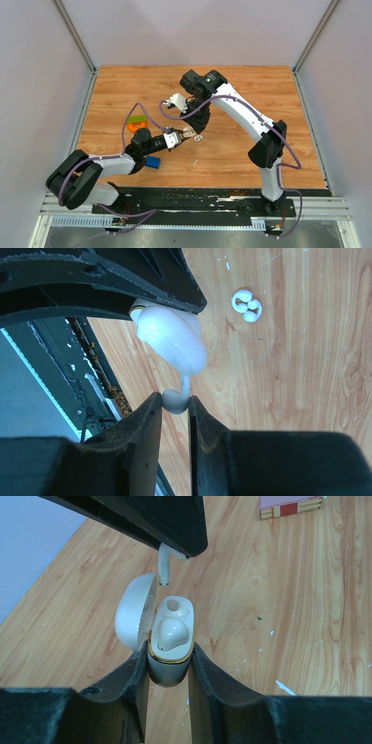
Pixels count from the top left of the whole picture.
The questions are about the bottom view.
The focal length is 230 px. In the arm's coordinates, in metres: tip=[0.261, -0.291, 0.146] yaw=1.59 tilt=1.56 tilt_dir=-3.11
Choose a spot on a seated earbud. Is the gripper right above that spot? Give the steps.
Seated earbud: pixel (173, 633)
Where the gripper would land: (171, 646)
Error right in the image ~ 0.017 m
Error up in the image ~ -0.018 m, after correcting for the viewing angle (in raw pixels, the point is above the landing spot)
Image right, in the arm's axes = (cos(yaw), sin(yaw)) = (cos(1.59), sin(1.59)) = (-0.019, 1.000)
Image up, in the arm's axes = (-sin(yaw), cos(yaw)) = (-1.000, -0.019)
Move = error right * image right + error up * image up = 0.017 * (-0.019, 1.000) + (-0.018) * (-1.000, -0.019) = (0.018, 0.017) m
Target = tip + move = (0.261, -0.291) + (0.018, 0.017) = (0.279, -0.274) m
Distance to move = sqrt(0.018**2 + 0.017**2) = 0.025 m
Lined up (within 0.02 m)? 0.025 >= 0.02, so no
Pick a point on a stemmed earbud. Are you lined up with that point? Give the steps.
Stemmed earbud: pixel (164, 568)
Where the gripper would land: (171, 646)
Error right in the image ~ 0.013 m, after correcting for the viewing angle (in raw pixels, the point is left of the landing spot)
Error up in the image ~ 0.023 m
Image right, in the arm's axes = (cos(yaw), sin(yaw)) = (cos(1.59), sin(1.59)) = (-0.019, 1.000)
Image up, in the arm's axes = (-sin(yaw), cos(yaw)) = (-1.000, -0.019)
Move = error right * image right + error up * image up = 0.013 * (-0.019, 1.000) + 0.023 * (-1.000, -0.019) = (-0.023, 0.013) m
Target = tip + move = (0.261, -0.291) + (-0.023, 0.013) = (0.238, -0.278) m
Distance to move = sqrt((-0.023)**2 + 0.013**2) = 0.026 m
Lined up (within 0.02 m)? 0.026 >= 0.02, so no
